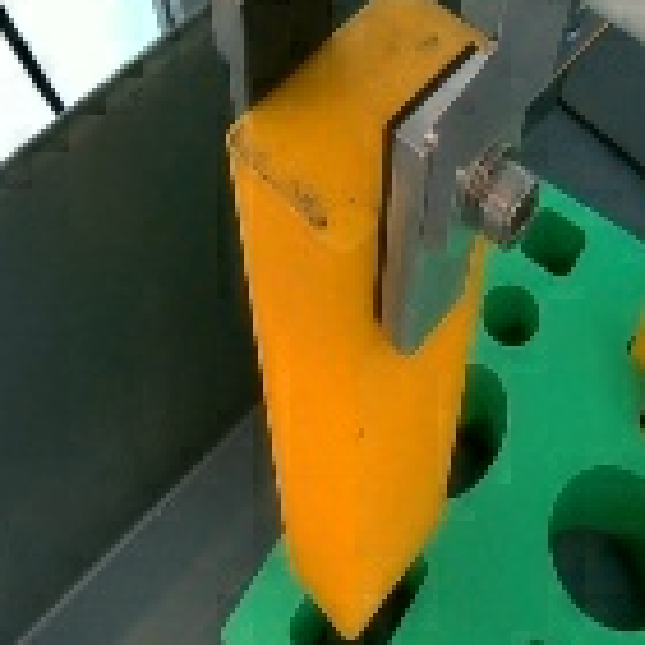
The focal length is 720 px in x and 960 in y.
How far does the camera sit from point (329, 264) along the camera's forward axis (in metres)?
0.14

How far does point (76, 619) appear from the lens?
1.106 ft

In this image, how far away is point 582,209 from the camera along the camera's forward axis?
35.6 cm

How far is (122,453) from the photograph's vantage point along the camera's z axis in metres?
0.34

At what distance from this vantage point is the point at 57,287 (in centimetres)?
29.2

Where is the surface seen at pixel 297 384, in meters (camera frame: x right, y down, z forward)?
(-0.006, 0.012, 0.177)

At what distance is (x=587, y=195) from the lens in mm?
423

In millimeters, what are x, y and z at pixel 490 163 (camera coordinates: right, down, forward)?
(30, -21, 131)

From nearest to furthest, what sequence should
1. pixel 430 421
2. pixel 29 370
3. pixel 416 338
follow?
pixel 416 338, pixel 430 421, pixel 29 370

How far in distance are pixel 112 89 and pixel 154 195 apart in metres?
0.04

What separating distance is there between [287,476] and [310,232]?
93mm

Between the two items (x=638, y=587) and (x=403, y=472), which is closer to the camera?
(x=403, y=472)

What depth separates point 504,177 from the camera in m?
0.13

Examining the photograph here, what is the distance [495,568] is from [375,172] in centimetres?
18.4

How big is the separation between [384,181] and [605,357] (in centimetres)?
22.1

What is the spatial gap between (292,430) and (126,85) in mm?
147

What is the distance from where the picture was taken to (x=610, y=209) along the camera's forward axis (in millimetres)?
417

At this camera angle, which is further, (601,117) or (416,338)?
(601,117)

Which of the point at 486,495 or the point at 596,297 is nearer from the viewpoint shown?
the point at 486,495

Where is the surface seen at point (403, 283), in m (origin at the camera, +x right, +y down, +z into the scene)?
(0.016, -0.006, 0.139)

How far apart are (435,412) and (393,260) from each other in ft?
0.26

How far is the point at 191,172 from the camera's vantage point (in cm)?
31.2

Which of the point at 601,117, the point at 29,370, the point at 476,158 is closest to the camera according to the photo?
the point at 476,158
